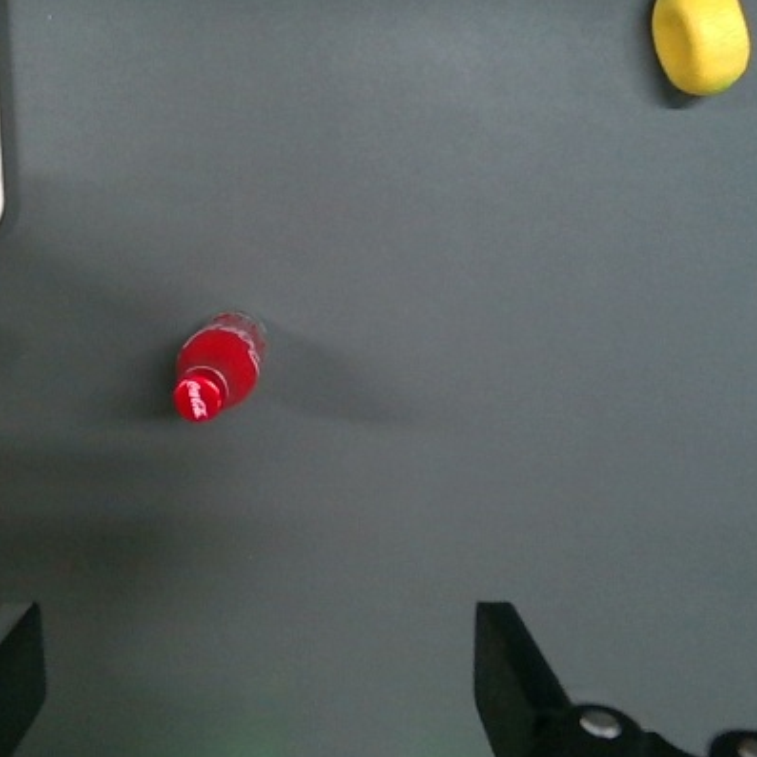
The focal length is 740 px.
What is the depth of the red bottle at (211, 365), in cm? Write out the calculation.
Real size ≈ 5.6 cm
Edges: (178, 363), (258, 370)
Apparent size = √((258 - 178)² + (370 - 363)²) = 80 px
Depth = focal length · real size / apparent size = 740 · 5.6 / 80 = 51.8 cm
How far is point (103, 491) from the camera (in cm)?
61.3
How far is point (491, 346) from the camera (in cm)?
58.9
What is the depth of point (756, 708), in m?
0.649
